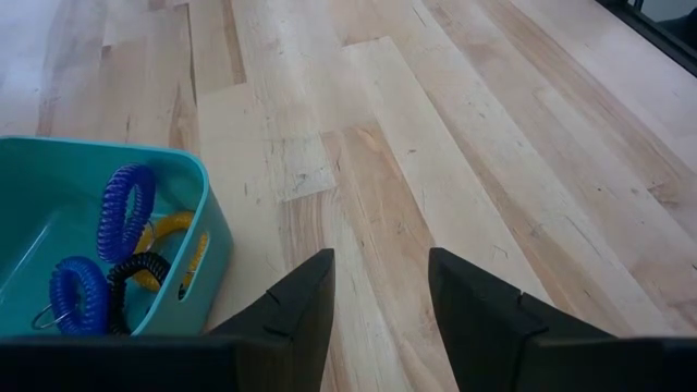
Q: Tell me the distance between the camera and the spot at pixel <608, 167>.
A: 22.1 cm
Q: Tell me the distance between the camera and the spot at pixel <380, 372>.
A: 17.0 cm
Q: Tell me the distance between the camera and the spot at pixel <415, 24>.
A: 31.7 cm
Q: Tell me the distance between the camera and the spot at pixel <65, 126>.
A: 28.3 cm
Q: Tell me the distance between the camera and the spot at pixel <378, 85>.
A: 27.8 cm
